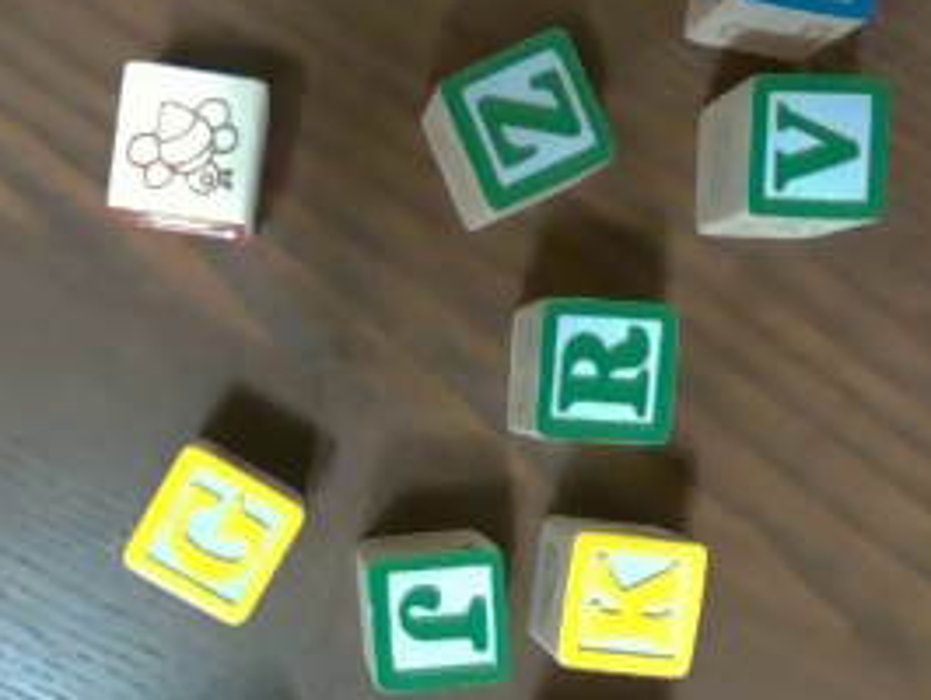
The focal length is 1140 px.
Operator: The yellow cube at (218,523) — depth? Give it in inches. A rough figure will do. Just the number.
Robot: 10
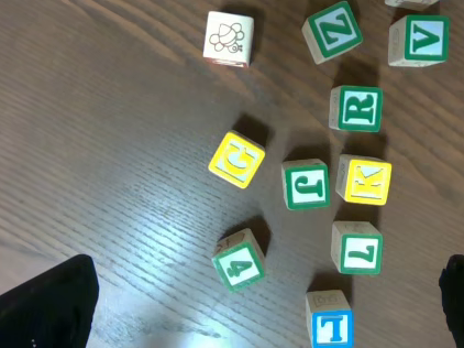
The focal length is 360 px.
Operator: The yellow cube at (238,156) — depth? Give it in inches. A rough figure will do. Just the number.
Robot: 10
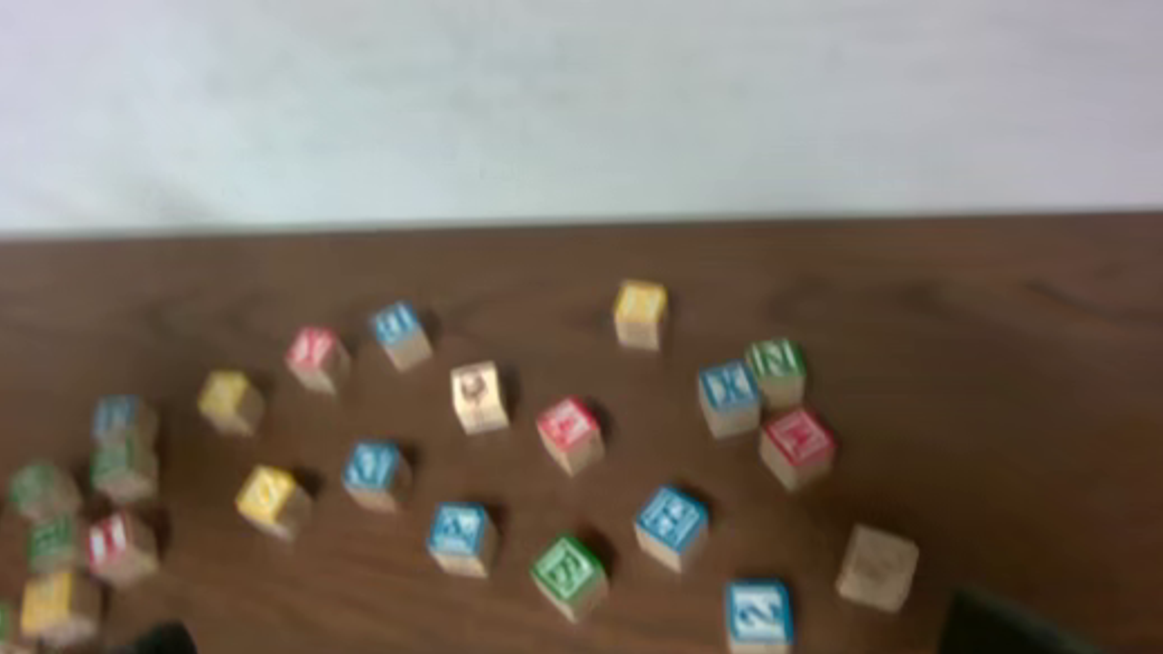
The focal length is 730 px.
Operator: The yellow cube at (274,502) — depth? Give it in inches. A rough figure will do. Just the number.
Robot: 18
